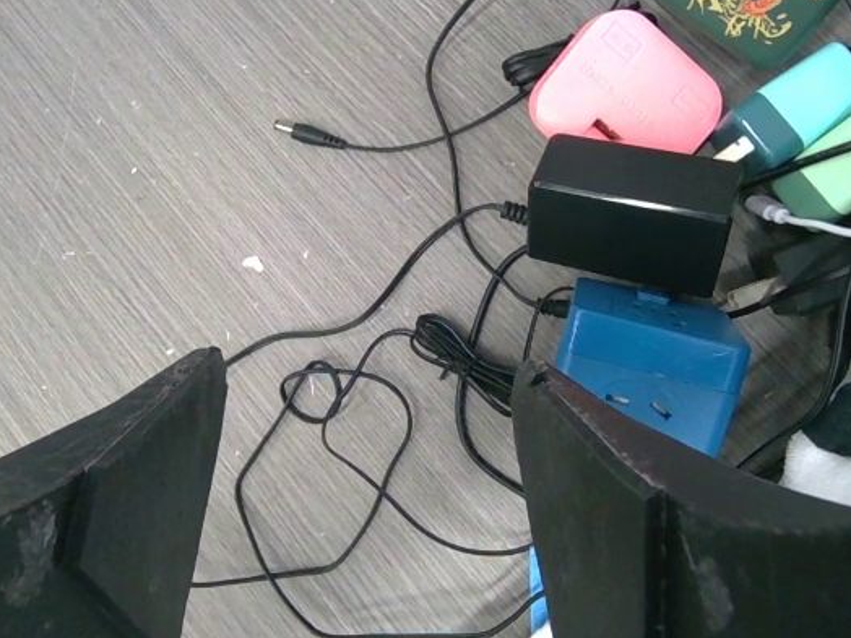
### From this photo, how wide is the black adapter located at <629, 205> in millimeters? No need to be exact.
Just about 48 mm.

### I want to know how far the blue socket block located at <653, 349> is from the black adapter located at <629, 205>. [millimeters] No need to be exact.
The distance is about 50 mm.

### how long is the black adapter located at <629, 205>
[millimeters] No need to be exact.
68 mm or so.

